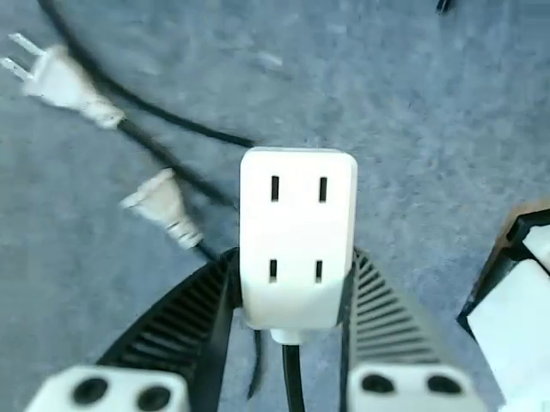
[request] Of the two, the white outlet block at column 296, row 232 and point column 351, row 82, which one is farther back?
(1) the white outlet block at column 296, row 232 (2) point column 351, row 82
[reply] (2)
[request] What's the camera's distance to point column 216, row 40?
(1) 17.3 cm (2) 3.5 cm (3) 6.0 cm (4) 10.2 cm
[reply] (1)
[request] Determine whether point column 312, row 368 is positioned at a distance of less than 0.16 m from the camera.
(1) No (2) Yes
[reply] (1)
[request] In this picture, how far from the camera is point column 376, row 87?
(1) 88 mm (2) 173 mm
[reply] (2)
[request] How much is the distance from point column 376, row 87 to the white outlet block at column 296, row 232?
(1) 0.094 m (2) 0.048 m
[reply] (1)
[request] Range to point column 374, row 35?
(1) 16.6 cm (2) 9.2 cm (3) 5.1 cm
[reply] (1)
